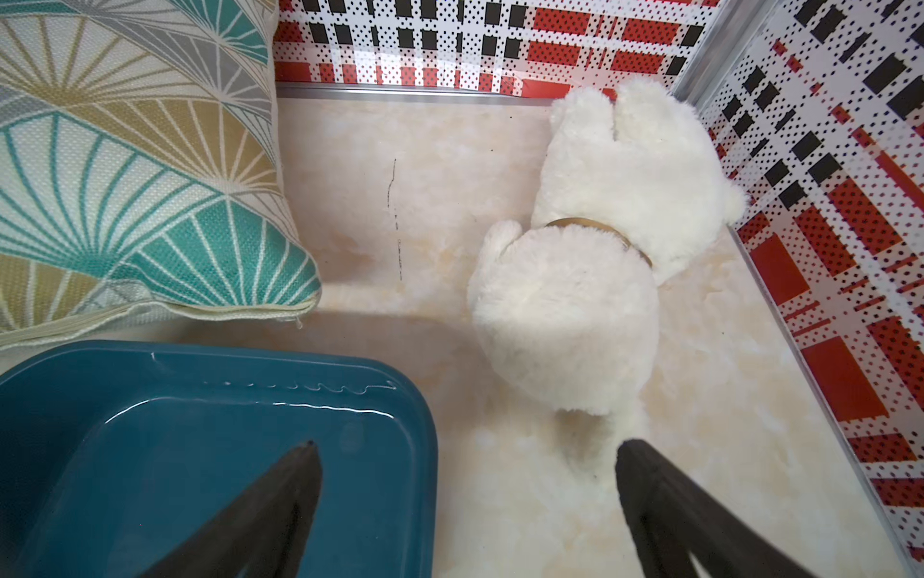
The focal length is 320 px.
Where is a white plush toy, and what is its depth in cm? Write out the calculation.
Location: (636, 199)
Edges: (537, 400), (670, 96)
Size in the image = sqrt((670 - 537)**2 + (400 - 96)**2) = 332 px
Actual size ~ 23.2 cm
Depth = focal length * actual size / size in the image = 320 * 23.2 / 332 = 22.4 cm
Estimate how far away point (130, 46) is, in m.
0.190
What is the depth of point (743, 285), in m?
0.320
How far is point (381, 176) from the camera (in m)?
0.353
